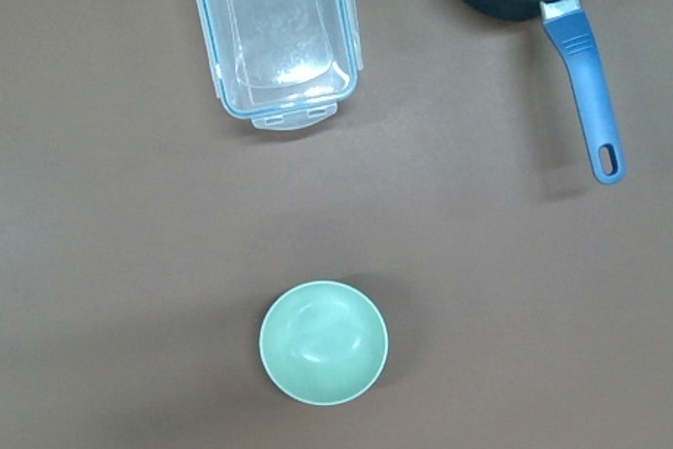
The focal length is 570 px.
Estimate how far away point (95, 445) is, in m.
0.664
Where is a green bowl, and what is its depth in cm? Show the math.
Position in the image: (324, 342)
Edge pixels: (259, 343), (388, 343)
Apparent span = 388 − 259 = 129 px
Real span ≈ 13.7 cm
Distance from the camera = focal length × real span ÷ apparent span = 570 × 13.7 ÷ 129 = 60.5 cm
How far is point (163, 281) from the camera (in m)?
0.630
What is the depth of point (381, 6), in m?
0.578
